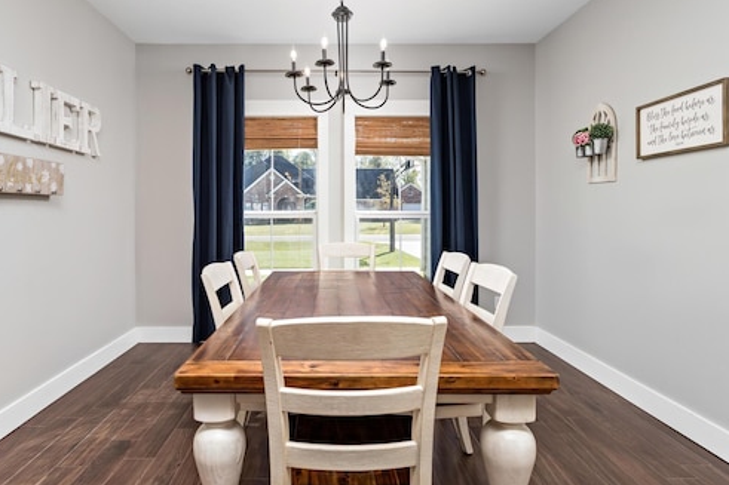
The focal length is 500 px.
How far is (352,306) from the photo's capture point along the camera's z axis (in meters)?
2.21

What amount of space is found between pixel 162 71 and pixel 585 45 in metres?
3.44

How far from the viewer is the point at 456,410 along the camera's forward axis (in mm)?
1742

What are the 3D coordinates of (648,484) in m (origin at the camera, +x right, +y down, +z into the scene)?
(1.21, 1.04, 2.29)

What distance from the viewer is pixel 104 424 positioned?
2.71m

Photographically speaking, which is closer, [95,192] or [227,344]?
[227,344]

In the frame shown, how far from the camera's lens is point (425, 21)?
3986 millimetres

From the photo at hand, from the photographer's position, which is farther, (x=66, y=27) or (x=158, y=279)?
(x=158, y=279)

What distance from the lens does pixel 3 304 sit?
2.55m

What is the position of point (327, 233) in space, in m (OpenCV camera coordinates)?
(-0.35, -0.08, 4.57)

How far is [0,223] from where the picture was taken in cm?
252

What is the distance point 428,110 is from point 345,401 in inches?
147

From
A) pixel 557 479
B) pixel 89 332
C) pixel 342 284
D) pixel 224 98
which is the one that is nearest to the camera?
pixel 557 479

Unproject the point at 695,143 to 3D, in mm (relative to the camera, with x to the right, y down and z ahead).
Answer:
(1703, -517, 2751)

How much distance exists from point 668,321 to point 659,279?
242 mm

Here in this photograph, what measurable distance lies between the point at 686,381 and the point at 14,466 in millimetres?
3410

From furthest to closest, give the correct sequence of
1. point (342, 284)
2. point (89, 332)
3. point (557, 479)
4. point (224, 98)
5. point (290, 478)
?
point (224, 98), point (89, 332), point (342, 284), point (557, 479), point (290, 478)

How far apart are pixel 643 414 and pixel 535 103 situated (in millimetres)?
2723

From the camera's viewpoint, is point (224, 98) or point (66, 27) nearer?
point (66, 27)

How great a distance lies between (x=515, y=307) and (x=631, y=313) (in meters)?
1.43

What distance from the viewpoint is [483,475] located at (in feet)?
7.55

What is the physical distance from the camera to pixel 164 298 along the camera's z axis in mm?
4405

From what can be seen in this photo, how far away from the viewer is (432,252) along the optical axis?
14.8ft
